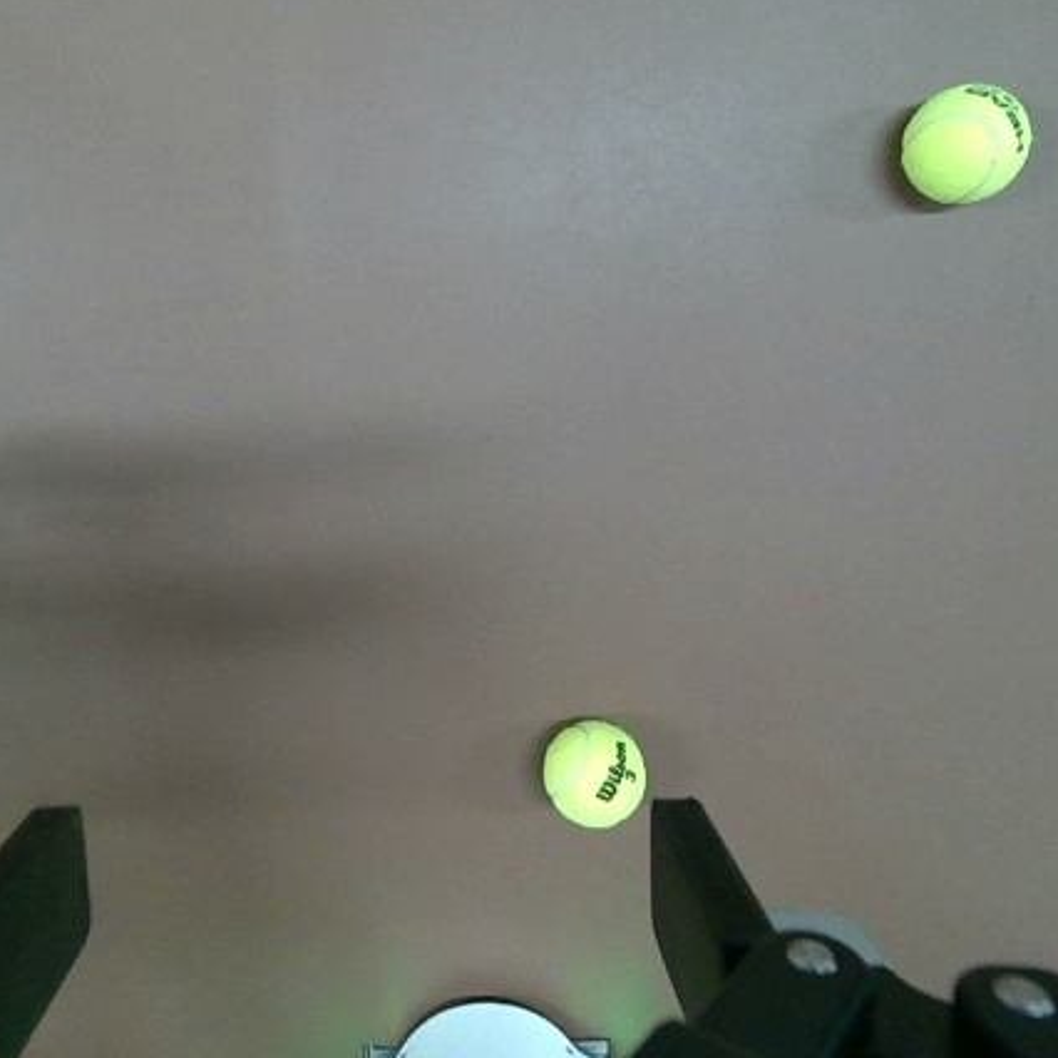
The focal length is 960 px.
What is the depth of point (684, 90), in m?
0.59
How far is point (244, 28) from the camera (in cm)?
58.9
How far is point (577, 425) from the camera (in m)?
0.63
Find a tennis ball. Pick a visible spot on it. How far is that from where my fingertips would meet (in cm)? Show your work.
Where the fingertips would meet: pixel (370, 815), depth ≈ 16.4 cm
Tennis ball: pixel (969, 137), depth ≈ 54.4 cm
Forward = object depth − fingertip depth = 54.4 − 16.4 = 38.0 cm
Right of the fingertips ≈ 31.7 cm
Down from the fingertips ≈ -24.7 cm
Straight-line distance = √(forward² + right² + down²) = √(38.0² + 31.7² + (-24.7)²) = 55.3 cm
